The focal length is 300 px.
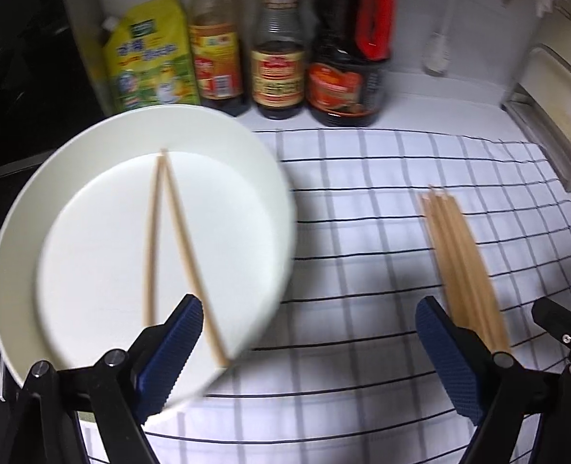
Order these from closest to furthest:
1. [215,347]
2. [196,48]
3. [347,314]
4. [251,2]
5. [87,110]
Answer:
[215,347], [347,314], [251,2], [196,48], [87,110]

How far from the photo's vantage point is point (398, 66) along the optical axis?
373 millimetres

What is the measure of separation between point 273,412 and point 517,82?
1.985ft

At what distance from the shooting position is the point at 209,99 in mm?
343

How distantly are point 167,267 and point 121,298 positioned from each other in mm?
50

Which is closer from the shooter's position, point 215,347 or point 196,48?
point 215,347

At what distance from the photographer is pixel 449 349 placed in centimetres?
7.8

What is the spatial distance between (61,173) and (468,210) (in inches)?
18.05

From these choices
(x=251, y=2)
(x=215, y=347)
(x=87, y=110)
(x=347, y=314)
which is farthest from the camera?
(x=87, y=110)

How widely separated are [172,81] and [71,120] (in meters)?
0.16

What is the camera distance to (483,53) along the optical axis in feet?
1.10

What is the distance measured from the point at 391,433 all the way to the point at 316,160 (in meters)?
0.28

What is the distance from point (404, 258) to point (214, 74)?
0.965 feet

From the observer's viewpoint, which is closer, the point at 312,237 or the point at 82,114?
the point at 312,237

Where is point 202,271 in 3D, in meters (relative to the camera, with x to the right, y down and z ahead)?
(-0.067, 0.032, 0.230)

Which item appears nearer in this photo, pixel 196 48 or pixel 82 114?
pixel 196 48

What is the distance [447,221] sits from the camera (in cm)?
27.7

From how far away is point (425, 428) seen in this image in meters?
0.18

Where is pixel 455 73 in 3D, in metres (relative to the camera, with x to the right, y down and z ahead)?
(0.278, -0.262, 0.376)

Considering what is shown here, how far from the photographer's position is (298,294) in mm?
245

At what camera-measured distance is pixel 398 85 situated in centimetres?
39.4

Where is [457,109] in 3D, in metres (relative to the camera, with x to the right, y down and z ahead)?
(0.281, -0.201, 0.394)

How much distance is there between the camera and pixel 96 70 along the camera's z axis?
28.5 centimetres
